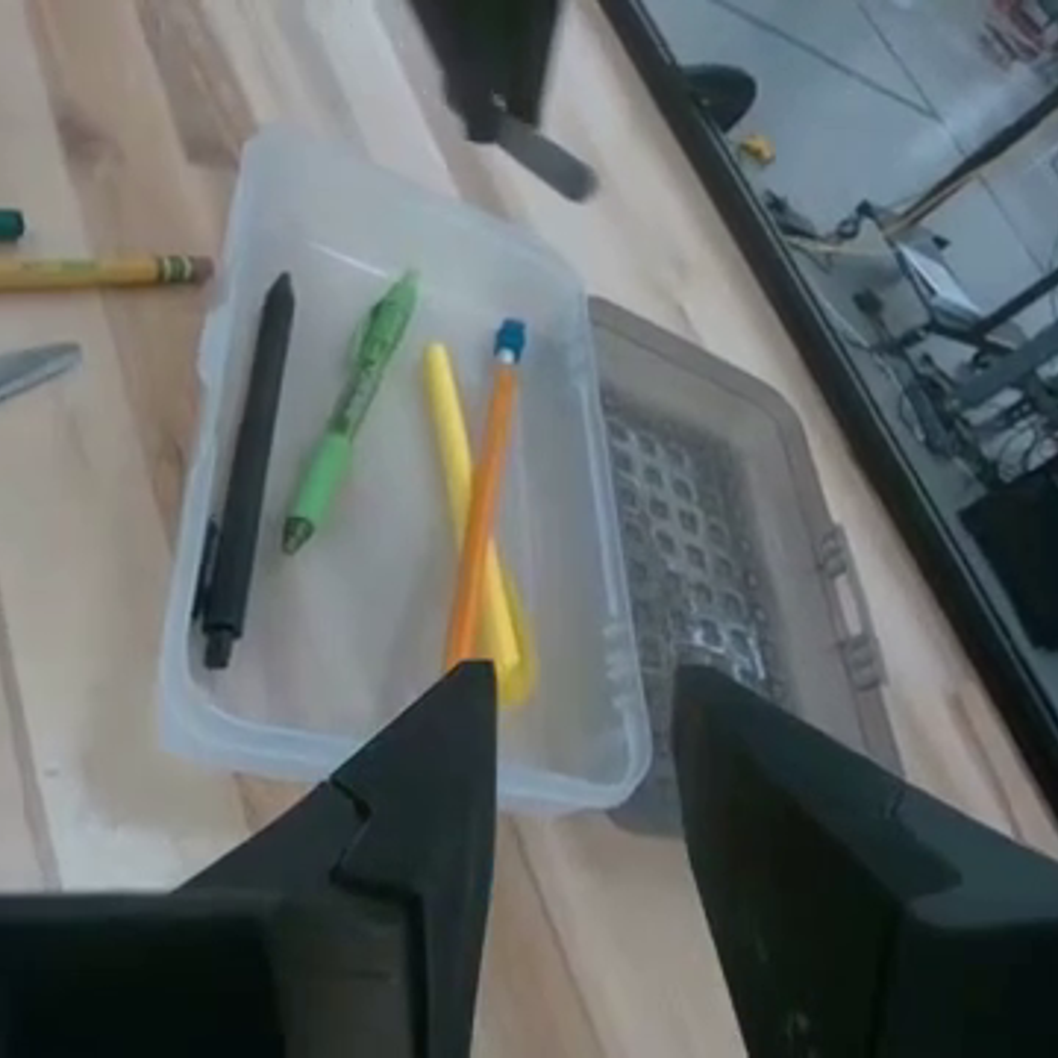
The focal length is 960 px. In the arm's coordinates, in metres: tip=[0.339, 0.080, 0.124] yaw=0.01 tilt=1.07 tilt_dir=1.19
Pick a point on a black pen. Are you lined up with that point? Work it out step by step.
Black pen: pixel (230, 577)
Going straight down, the gripper lands at: (166, 917)
Offset right in the picture ≈ -0.001 m
Offset up in the picture ≈ 0.083 m
Picture right, in the arm's axes = (cos(yaw), sin(yaw)) = (cos(0.01), sin(0.01)) = (1.000, 0.010)
Picture up, in the arm's axes = (-sin(yaw), cos(yaw)) = (-0.010, 1.000)
Move = offset right × picture right + offset up × picture up = -0.001 × (1.000, 0.010) + 0.083 × (-0.010, 1.000) = (-0.002, 0.083) m
Target = tip + move = (0.339, 0.080) + (-0.002, 0.083) = (0.337, 0.163) m
Distance to move = √((-0.002)² + 0.083²) = 0.083 m
Lined up (within 0.02 m)? 0.083 ≥ 0.02, so no
